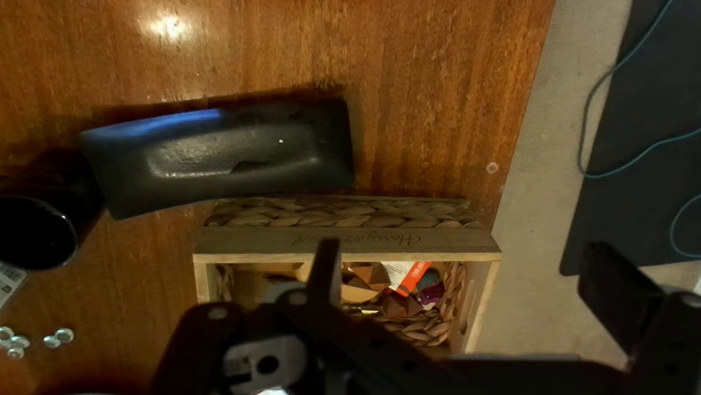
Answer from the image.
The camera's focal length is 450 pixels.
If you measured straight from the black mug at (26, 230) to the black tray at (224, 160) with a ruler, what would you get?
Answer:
7.5 inches.
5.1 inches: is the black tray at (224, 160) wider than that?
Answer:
Nope.
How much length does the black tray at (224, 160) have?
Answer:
10.0 inches.
